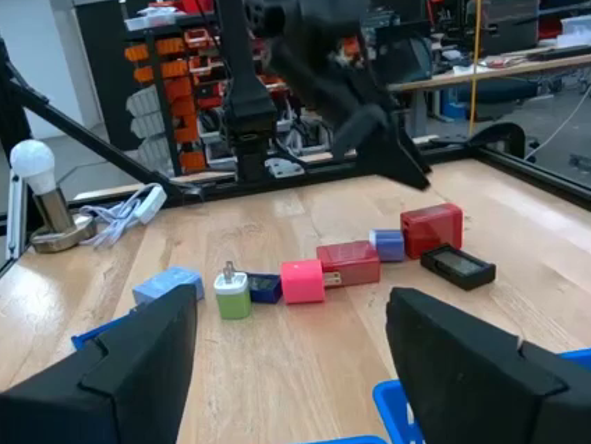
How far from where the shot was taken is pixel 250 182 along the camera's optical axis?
74.8 centimetres

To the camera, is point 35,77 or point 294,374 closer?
point 294,374

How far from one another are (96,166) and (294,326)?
4304mm

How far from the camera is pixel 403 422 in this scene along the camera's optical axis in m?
0.245

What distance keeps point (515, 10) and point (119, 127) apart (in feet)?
11.649

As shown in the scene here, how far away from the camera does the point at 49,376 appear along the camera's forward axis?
0.059m

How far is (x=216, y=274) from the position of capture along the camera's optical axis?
500mm

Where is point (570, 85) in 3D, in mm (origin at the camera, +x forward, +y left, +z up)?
(4614, -2624, 1307)

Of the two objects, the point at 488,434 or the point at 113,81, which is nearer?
the point at 488,434

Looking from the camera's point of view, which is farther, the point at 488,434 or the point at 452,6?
the point at 452,6

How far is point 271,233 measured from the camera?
0.591 meters

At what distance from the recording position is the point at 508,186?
2.113 ft

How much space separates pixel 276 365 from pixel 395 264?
0.606 ft

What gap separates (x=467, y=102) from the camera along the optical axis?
3.645m

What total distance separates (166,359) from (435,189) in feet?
2.096

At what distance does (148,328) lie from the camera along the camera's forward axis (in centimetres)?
7.6

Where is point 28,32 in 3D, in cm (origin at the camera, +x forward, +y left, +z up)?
(451.7, 286.3, 203.1)

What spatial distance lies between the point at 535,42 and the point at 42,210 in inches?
135.70

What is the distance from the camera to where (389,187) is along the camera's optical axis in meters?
0.696

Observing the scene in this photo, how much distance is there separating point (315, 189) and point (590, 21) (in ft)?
9.128

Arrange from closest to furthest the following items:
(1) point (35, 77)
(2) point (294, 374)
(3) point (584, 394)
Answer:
(3) point (584, 394) → (2) point (294, 374) → (1) point (35, 77)

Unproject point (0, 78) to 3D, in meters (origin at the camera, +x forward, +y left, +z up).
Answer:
(0.611, 0.431, 0.209)

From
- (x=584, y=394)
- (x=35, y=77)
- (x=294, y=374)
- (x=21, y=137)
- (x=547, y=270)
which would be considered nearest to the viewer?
(x=584, y=394)
